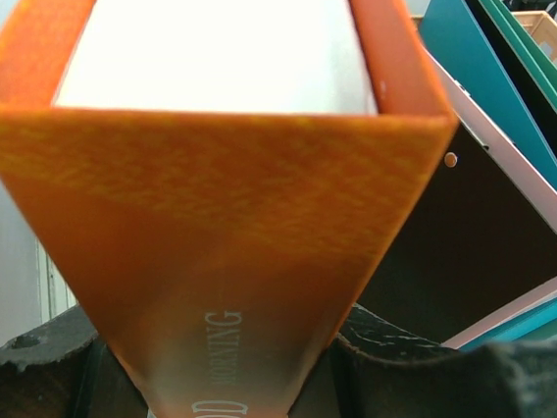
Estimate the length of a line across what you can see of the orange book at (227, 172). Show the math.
Physical size ≈ 5.7 cm
Edges: (0, 34), (377, 263)
Size in pixels = √((377 - 0)² + (263 - 34)²) = 441 px
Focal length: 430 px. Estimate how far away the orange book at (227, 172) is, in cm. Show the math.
Depth = focal length × physical size / size in pixels = 430 × 5.7 / 441 = 5.6 cm
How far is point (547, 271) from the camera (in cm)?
18.6
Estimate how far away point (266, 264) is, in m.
0.061
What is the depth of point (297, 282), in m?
0.064
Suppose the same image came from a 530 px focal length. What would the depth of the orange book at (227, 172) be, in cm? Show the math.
Depth = focal length × physical size / size in pixels = 530 × 5.7 / 441 = 6.9 cm
